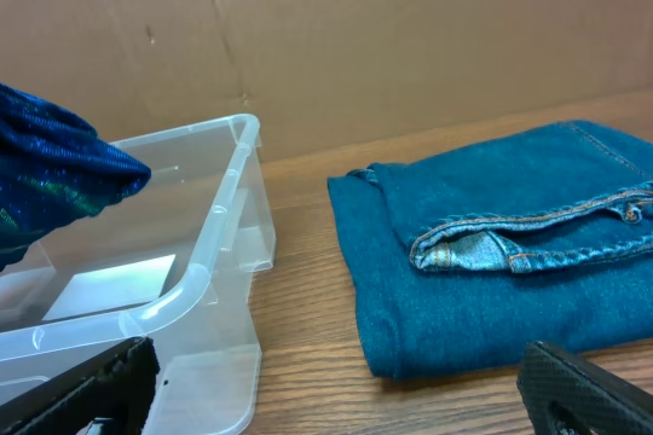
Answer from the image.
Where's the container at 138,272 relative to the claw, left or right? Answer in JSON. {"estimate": "left"}
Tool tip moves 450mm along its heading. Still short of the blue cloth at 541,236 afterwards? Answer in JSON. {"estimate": false}
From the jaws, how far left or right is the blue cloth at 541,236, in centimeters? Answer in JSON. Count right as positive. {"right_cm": 15}
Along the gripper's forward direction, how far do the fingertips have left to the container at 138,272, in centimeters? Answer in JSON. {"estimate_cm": 29}
